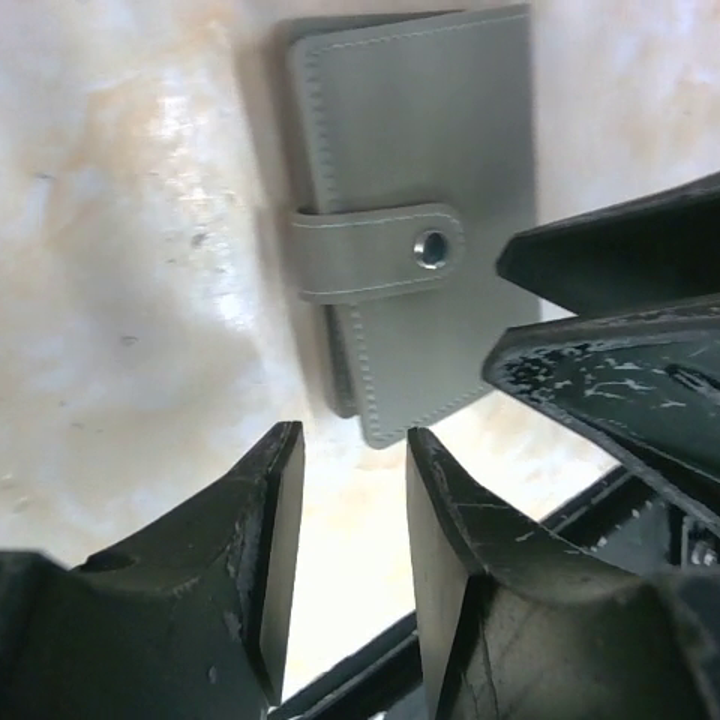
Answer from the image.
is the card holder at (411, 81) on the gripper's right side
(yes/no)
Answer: Yes.
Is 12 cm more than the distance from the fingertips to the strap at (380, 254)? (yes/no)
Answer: Yes.
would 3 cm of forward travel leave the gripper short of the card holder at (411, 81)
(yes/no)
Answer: Yes.
